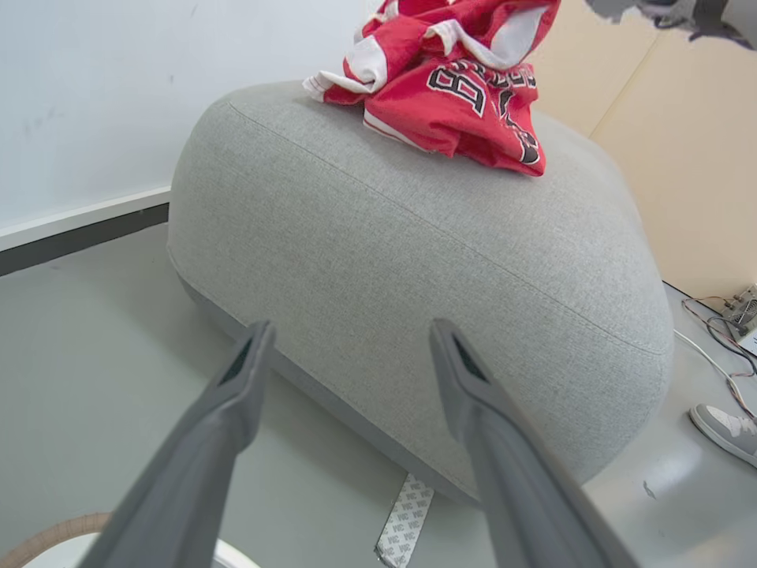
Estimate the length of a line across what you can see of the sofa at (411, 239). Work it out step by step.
True size ≈ 50.8 cm
Edge pixels: (227, 95), (646, 423)
Size in pixels = √((646 − 227)² + (423 − 95)²) = 532 px
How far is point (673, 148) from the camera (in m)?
1.191
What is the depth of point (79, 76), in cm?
46.7
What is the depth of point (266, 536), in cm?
40.6
